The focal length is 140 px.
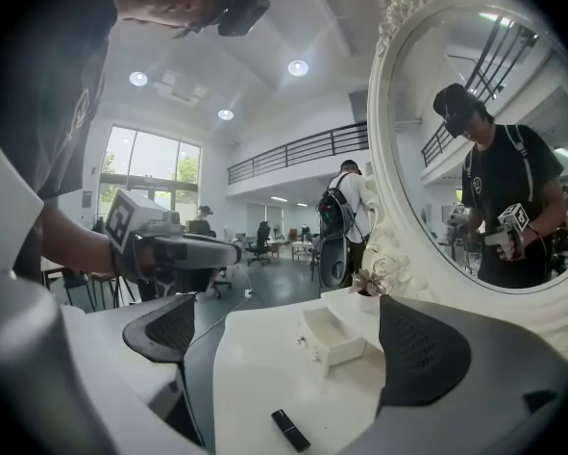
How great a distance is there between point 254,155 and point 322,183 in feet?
8.516

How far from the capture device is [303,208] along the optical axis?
5.738m

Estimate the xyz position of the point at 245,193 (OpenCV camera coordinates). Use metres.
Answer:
(-1.431, -1.249, 5.205)

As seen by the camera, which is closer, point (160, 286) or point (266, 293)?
point (160, 286)

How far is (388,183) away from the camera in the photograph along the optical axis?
281 millimetres

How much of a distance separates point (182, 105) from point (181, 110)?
215mm

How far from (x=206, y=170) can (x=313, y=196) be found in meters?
4.070

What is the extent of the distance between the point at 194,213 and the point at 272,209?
3.108 m

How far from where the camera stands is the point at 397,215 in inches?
10.55

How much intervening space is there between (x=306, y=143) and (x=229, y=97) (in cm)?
265.3

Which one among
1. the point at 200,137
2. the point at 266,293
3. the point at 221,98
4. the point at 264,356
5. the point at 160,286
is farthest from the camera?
the point at 200,137

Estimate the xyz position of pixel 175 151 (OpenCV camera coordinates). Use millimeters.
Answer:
(-3686, -2556, 3888)

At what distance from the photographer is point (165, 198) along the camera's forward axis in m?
3.868

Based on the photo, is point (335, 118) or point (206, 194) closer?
point (335, 118)

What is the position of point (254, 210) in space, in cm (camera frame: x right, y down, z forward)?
(-126.4, -73.2, 603.2)

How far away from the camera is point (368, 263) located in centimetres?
36.3

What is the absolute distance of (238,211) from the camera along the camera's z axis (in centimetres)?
588.3

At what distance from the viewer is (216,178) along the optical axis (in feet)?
16.572

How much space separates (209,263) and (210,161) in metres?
5.929

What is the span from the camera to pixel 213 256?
0.159 m

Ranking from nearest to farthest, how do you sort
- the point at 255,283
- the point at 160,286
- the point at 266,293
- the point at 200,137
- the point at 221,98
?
the point at 160,286 → the point at 266,293 → the point at 255,283 → the point at 221,98 → the point at 200,137

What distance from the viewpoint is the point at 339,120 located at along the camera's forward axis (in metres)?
3.149

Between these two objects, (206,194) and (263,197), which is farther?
(263,197)
